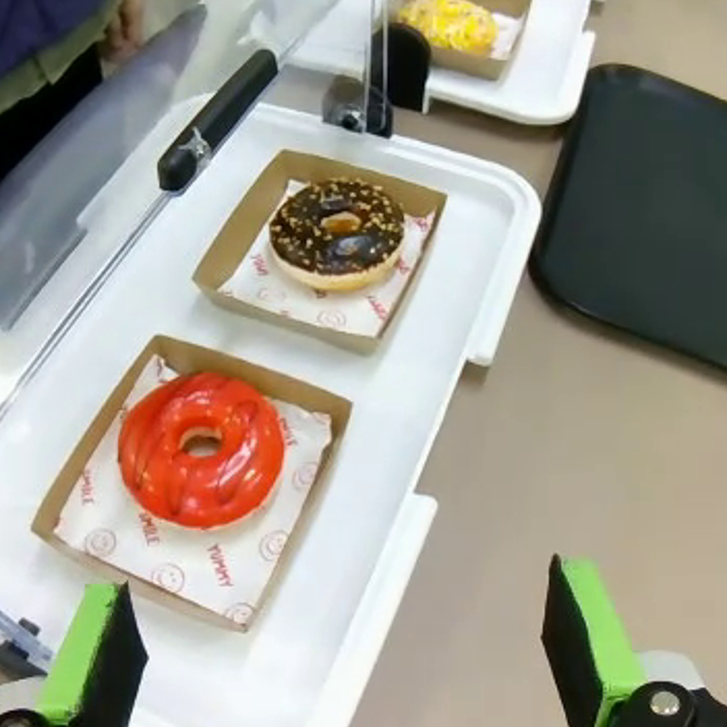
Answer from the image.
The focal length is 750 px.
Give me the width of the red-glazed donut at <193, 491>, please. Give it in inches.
Approx. 3.6 inches
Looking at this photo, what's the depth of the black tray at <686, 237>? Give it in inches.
Approx. 21.1 inches
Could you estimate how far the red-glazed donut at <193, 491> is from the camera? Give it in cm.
Approx. 39.1 centimetres
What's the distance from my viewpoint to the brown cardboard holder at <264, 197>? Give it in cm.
Approx. 53.0 centimetres
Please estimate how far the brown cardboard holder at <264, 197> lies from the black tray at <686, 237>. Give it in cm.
Approx. 33.6 centimetres
